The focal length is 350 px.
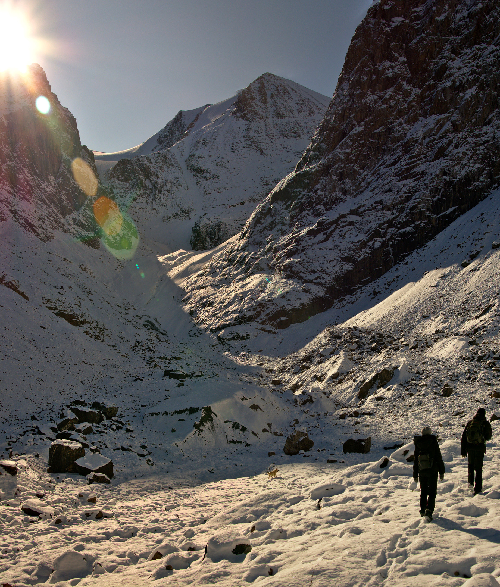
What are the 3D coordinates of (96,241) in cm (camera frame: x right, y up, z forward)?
(-2421, 820, 5488)

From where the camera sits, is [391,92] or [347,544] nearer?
[347,544]

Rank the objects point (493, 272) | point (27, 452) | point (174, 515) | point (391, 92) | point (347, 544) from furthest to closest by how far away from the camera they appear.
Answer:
1. point (391, 92)
2. point (493, 272)
3. point (27, 452)
4. point (174, 515)
5. point (347, 544)

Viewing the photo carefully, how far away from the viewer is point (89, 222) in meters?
55.2

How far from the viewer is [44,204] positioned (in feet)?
154

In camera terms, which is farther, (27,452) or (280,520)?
(27,452)

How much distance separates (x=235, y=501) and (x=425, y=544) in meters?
6.57

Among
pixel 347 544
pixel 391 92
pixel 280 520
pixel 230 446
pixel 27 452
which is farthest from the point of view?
pixel 391 92

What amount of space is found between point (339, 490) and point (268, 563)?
3.71m

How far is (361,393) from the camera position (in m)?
21.2

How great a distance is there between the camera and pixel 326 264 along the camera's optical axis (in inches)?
1652

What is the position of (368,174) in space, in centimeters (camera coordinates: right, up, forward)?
(1545, 1562, 4556)

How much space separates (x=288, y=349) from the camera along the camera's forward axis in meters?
35.1

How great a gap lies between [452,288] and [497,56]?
28966 mm

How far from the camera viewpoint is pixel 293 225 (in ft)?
167

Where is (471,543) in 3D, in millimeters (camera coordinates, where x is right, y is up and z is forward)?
(3508, -3968, 5520)

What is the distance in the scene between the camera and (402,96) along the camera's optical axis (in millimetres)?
45719

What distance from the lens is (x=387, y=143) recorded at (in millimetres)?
45062

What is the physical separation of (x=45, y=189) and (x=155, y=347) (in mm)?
30853

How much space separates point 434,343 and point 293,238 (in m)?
28.5

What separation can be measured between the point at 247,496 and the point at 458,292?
71.0ft

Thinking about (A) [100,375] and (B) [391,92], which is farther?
(B) [391,92]

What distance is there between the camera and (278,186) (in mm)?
58500
